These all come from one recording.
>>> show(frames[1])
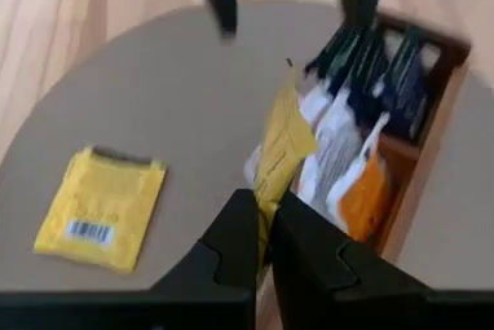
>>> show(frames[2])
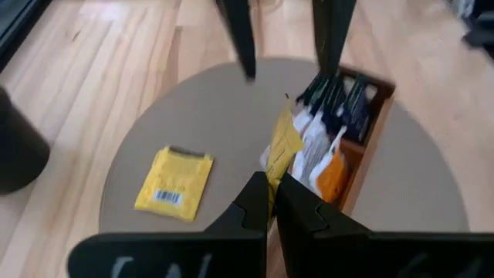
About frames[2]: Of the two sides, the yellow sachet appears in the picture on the left.
